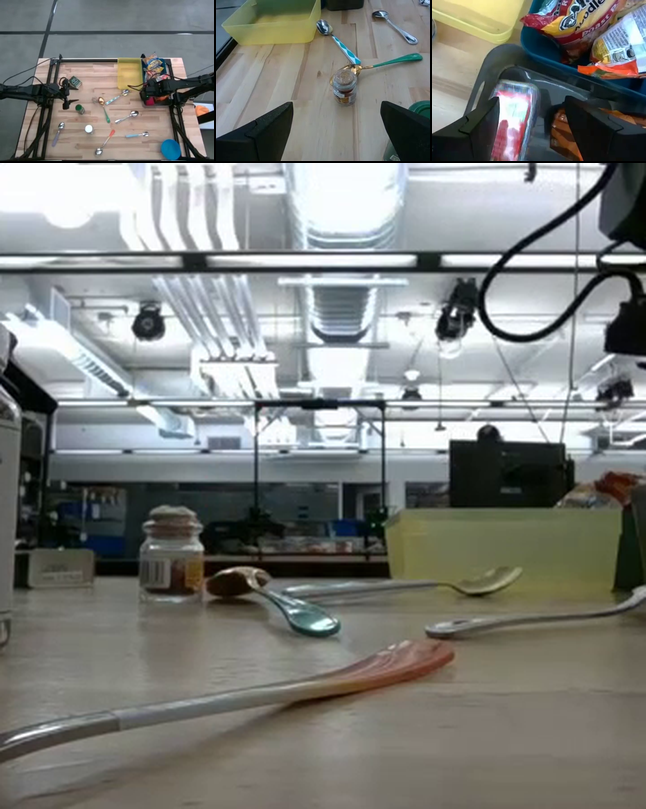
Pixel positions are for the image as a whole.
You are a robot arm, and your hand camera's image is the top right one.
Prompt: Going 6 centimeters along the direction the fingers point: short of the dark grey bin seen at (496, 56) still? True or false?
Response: true

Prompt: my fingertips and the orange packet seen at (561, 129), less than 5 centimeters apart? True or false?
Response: false

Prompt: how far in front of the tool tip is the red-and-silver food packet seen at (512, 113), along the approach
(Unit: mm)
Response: 34 millimeters

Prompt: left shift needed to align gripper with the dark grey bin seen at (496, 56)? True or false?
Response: true

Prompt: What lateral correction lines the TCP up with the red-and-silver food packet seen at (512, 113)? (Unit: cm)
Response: left 2.0 centimeters

